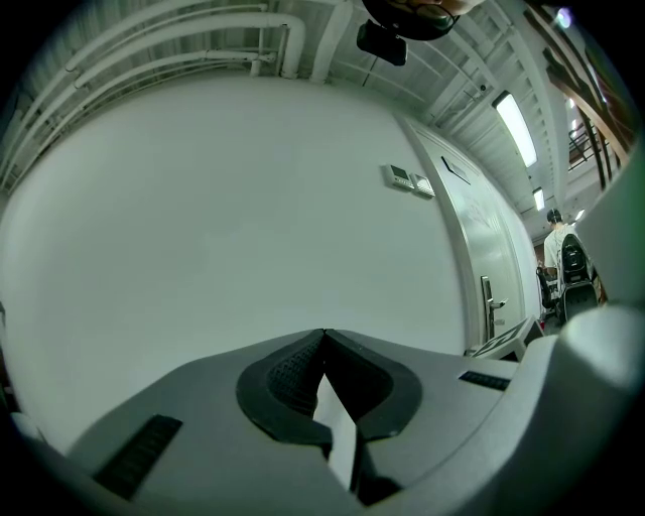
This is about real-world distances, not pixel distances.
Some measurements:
The distance from the point at column 446, row 298 to the point at column 211, row 329 is 55.6cm.
The z-distance from the camera to the point at column 326, row 296 is 26.7cm.
The point at column 374, row 126 is at a depth of 52.8cm.
The scene depth at the point at column 417, row 131 is 70.7cm.
